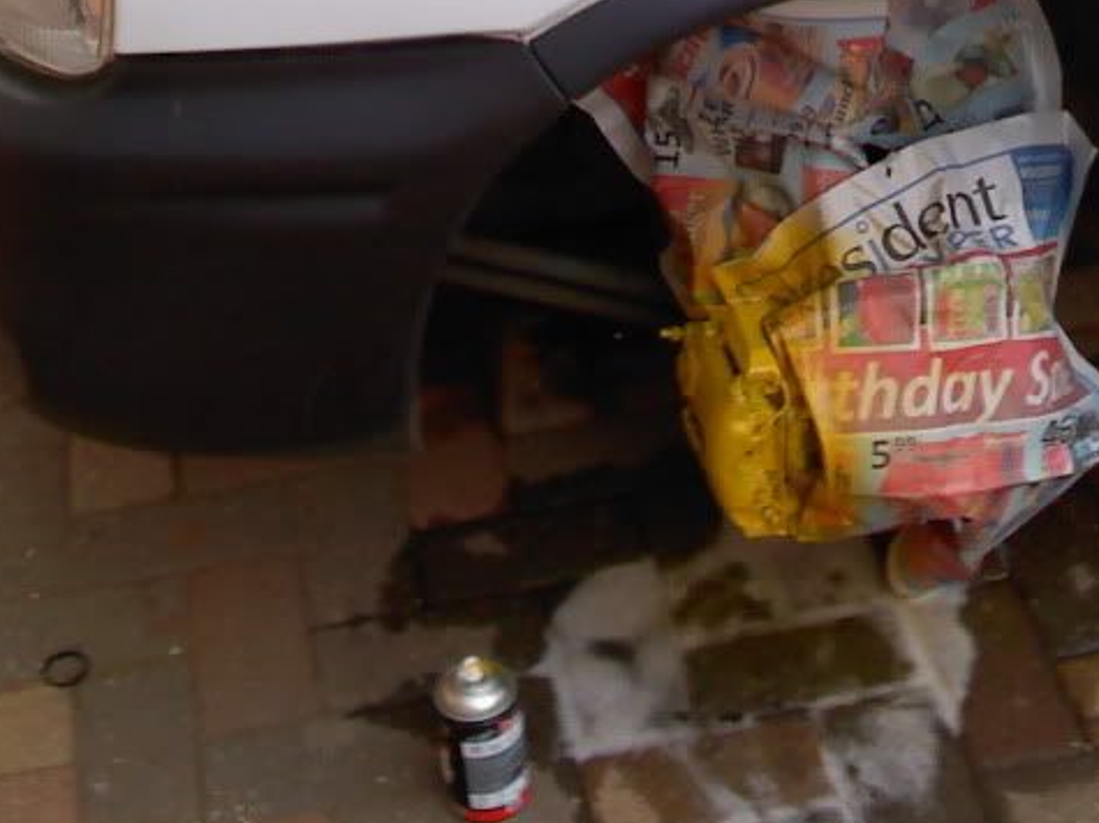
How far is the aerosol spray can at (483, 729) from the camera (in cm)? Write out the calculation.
Edge pixels: (471, 654), (496, 822)
Actual span: about 18.5 cm
Span in the image = sqrt((496 - 471)^2 + (822 - 654)^2) = 170 px
Focal length: about 2000 px
Distance = focal length * actual span / span in the image = 2000 * 18.5 / 170 = 217.6 cm
